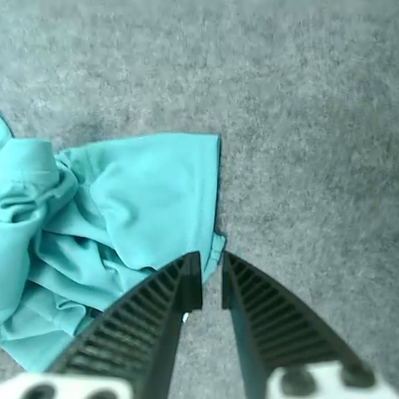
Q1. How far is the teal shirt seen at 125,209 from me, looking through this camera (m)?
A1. 0.264m, roughly.

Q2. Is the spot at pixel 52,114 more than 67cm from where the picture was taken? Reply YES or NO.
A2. NO

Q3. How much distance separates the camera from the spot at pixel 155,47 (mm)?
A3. Roughly 286mm from the viewpoint.

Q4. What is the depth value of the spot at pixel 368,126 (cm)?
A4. Its depth is about 26.2cm.

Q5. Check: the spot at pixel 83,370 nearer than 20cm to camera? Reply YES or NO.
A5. YES

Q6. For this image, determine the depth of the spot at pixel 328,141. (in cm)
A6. That's 26.5cm.

